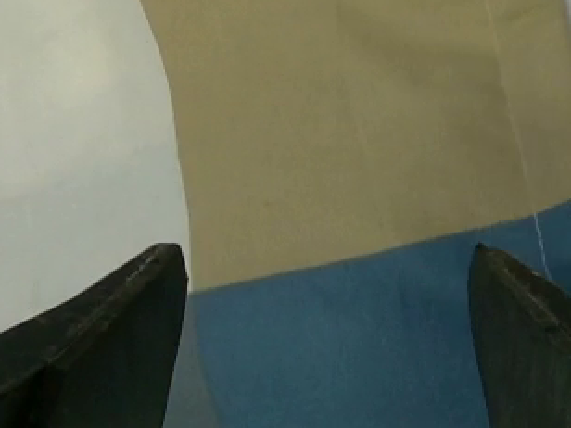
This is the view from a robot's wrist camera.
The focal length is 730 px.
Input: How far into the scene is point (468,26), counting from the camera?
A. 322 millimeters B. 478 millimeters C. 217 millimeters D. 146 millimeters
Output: C
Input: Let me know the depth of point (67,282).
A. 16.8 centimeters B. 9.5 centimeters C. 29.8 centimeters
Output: C
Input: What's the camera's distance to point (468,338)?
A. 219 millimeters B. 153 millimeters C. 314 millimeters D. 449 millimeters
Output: A
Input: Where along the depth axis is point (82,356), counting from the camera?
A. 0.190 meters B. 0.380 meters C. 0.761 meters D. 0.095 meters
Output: D
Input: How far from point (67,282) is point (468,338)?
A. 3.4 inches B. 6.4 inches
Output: B
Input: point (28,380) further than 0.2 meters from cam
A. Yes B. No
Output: B
